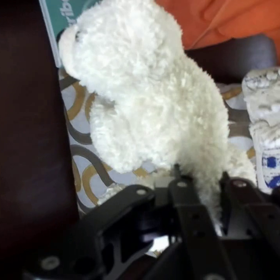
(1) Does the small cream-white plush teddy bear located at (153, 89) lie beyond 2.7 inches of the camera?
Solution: yes
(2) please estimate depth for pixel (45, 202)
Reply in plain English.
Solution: Pixel (45, 202) is at a depth of 25.3 inches.
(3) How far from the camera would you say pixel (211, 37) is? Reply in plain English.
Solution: In camera coordinates, pixel (211, 37) has a depth of 21.0 inches.
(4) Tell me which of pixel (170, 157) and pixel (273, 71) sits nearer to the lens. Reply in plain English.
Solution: Looking at pixel (170, 157) and pixel (273, 71), the camera sits closer to pixel (170, 157).
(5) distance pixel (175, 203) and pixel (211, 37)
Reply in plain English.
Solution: The estimated distance from pixel (211, 37) to pixel (175, 203) is 19.4 inches.
